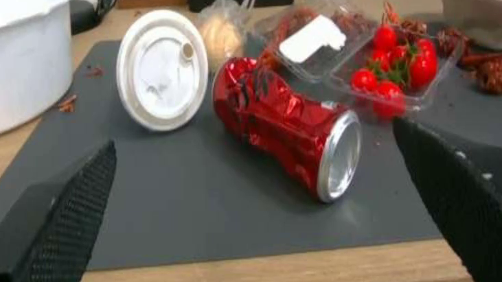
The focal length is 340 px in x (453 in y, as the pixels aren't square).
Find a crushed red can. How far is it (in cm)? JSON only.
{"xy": [286, 127], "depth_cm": 25.7}
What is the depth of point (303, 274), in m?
0.212
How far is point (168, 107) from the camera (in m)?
0.328
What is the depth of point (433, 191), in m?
0.099
